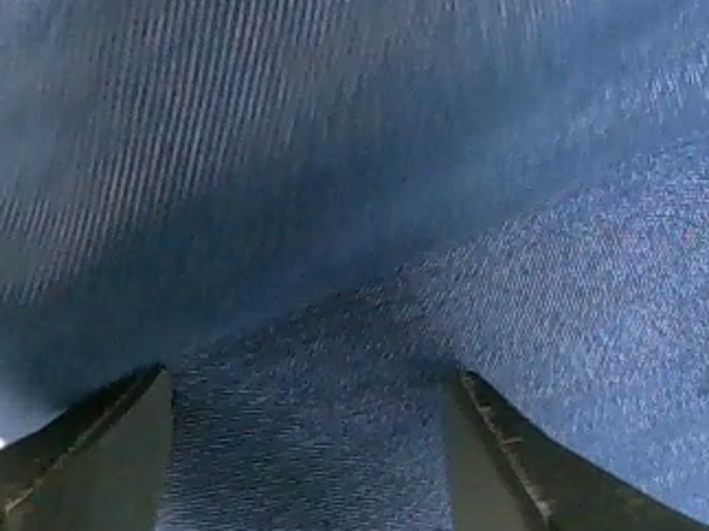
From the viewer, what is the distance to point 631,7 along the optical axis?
0.427 ft

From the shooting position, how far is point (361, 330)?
0.152m

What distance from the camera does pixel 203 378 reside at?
0.150 metres

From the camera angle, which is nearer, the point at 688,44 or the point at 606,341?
the point at 688,44

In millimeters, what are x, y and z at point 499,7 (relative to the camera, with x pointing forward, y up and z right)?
(124, 37, 21)

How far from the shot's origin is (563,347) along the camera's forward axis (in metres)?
0.157

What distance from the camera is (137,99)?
120 mm

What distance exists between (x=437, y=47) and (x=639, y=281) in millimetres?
62

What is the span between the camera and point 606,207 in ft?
0.500

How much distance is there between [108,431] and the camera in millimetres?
114

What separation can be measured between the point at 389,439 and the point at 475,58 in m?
0.072

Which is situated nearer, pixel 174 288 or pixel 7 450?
pixel 7 450

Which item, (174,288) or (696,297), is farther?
(696,297)

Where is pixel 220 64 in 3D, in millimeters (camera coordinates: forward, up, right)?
(119, 28, -18)

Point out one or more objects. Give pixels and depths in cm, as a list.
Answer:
- denim (525, 86): 13.1 cm

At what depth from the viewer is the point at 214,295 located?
0.136m

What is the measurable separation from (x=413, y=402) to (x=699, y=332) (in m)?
0.056

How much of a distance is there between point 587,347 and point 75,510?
0.317 feet
